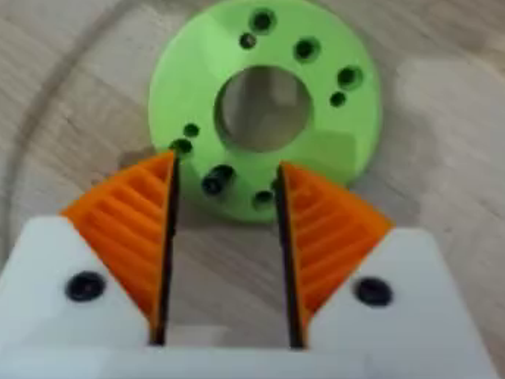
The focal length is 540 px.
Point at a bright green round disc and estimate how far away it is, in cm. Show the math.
Position in the image: (275, 31)
Endpoints: (173, 147), (366, 51)
Apparent size = sqrt((366 - 173)^2 + (147 - 51)^2) = 216 px
Physical size: about 7.9 cm
Distance from the camera = focal length * physical size / apparent size = 540 * 7.9 / 216 = 19.8 cm
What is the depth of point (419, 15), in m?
0.208
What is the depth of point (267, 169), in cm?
20.0
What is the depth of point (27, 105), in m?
0.226
